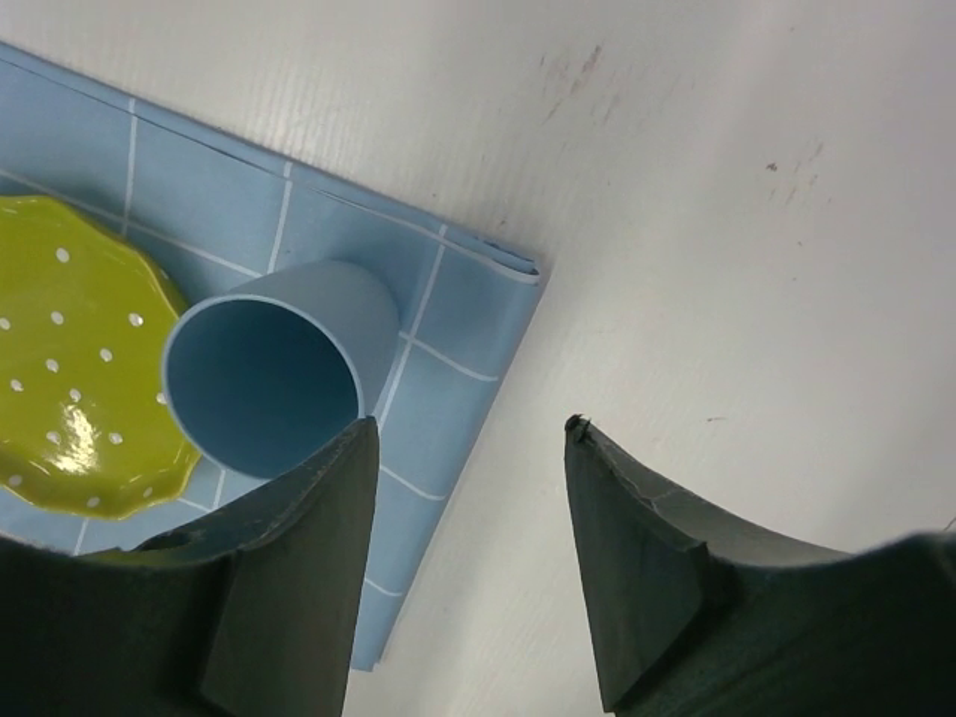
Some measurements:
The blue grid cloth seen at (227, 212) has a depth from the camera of 29.5 centimetres.
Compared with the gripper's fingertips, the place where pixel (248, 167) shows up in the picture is higher.
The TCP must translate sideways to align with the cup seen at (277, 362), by 9.2 centimetres left.
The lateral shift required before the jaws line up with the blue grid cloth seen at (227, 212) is 12.5 centimetres left.
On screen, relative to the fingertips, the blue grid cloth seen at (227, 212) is higher.
